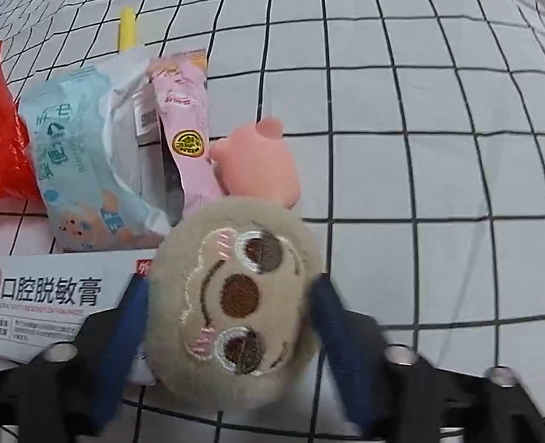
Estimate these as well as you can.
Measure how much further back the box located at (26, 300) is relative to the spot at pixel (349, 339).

4.8 centimetres

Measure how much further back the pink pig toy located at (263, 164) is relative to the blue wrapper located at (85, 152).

2.6 centimetres

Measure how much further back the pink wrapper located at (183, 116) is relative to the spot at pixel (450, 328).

3.0 centimetres

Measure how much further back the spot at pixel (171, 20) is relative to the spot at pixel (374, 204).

8.3 centimetres

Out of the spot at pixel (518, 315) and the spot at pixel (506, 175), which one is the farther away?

The spot at pixel (506, 175)

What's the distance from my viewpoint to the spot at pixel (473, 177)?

15.8 centimetres

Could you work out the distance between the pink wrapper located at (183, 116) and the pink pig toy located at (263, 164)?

4.8 centimetres

